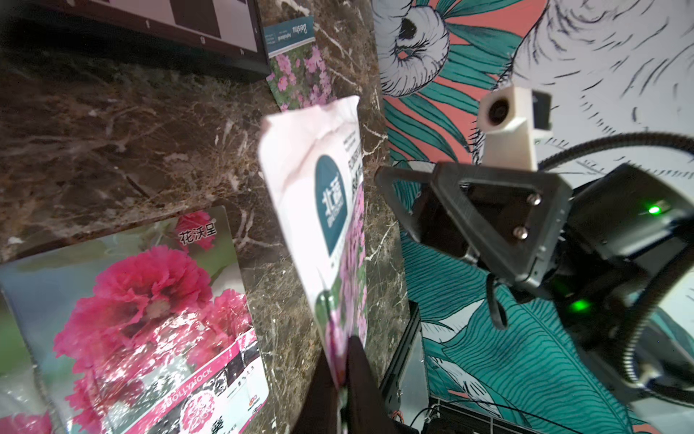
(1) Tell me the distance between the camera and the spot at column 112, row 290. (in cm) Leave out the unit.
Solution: 13.9
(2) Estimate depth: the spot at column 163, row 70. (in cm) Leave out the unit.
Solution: 16.9
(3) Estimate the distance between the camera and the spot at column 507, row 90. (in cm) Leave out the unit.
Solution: 17.9
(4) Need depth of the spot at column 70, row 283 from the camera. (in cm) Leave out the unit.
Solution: 12.6
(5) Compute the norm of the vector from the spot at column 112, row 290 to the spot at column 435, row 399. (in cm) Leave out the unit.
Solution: 84.1
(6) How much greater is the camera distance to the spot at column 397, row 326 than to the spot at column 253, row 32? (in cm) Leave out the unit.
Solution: 32.0
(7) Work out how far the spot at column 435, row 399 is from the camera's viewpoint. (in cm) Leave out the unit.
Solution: 70.6
